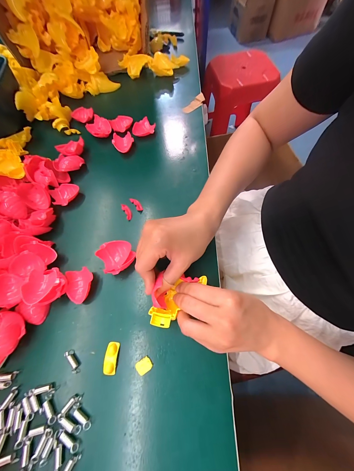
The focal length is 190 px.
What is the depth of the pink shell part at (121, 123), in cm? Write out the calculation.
Endpoints: (109, 120), (133, 120)
True size ≈ 4.8 cm
Size in pixels = 133 − 109 = 24 px
Depth = focal length × true size ÷ size in pixels = 190 × 4.8 ÷ 24 = 38.0 cm
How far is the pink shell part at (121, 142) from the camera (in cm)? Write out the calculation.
Endpoints: (111, 141), (134, 141)
True size ≈ 4.3 cm
Size in pixels = 134 − 111 = 23 px
Depth = focal length × true size ÷ size in pixels = 190 × 4.3 ÷ 23 = 35.5 cm
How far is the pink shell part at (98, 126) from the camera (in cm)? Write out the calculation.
Endpoints: (93, 117), (111, 132)
True size ≈ 4.4 cm
Size in pixels = √((111 − 93)² + (132 − 117)²) = 23 px
Depth = focal length × true size ÷ size in pixels = 190 × 4.4 ÷ 23 = 36.3 cm
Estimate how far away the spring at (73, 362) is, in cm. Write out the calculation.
Endpoints: (68, 350), (78, 371)
True size ≈ 2.8 cm
Size in pixels = √((78 − 68)² + (371 − 350)²) = 23 px
Depth = focal length × true size ÷ size in pixels = 190 × 2.8 ÷ 23 = 23.1 cm
